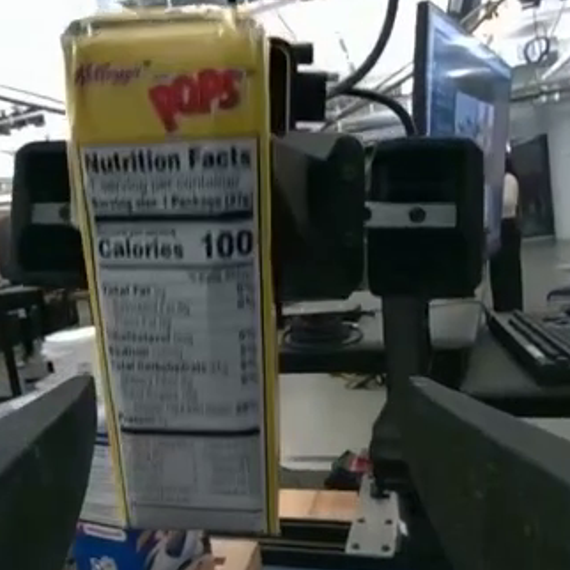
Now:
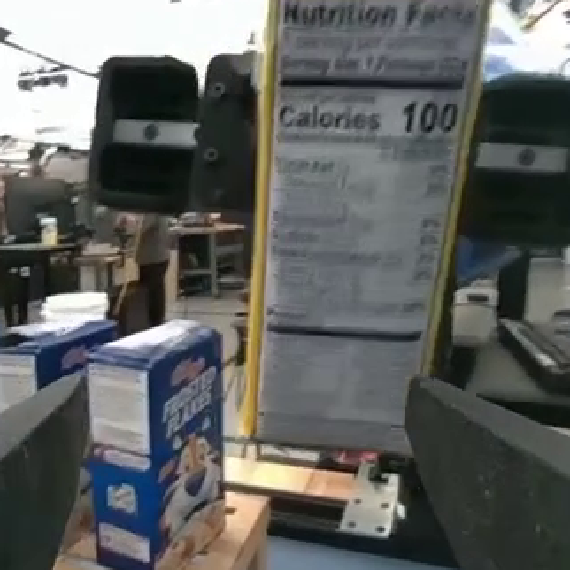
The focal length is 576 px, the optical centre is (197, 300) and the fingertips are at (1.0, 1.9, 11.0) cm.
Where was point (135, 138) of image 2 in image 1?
[52, 219]
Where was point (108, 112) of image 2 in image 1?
[24, 197]
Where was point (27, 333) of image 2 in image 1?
out of view
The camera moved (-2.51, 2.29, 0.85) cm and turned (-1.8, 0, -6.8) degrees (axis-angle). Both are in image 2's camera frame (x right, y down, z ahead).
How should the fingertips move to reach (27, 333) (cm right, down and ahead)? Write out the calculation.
Match in image 1: out of view, so can't triangulate
Depth by eye ≈ 31.5 cm
Right of the camera = (x - centre x) × depth / focal length = (27 - 197) × 31.5 / 576 = -9.3 cm
Down from the camera = (y - centre y) × depth / focal length = (333 - 300) × 31.5 / 576 = 1.8 cm
Offset = (right, down, depth) - fingertips = (-9.3, 1.8, 31.5) - (1.0, 1.9, 11.0) = (-10.3, -0.1, 20.5) cm
Would closing now pinch that exact spot? no
